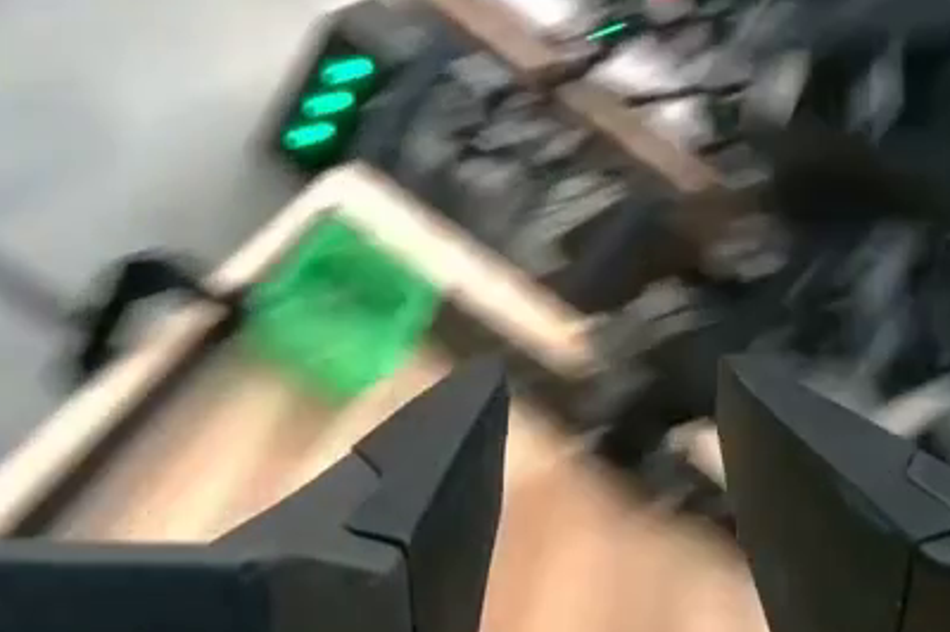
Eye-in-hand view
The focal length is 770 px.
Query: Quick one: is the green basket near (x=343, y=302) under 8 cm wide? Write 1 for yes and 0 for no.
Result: 0
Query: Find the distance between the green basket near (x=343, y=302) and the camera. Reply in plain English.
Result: That's 68.6 cm.
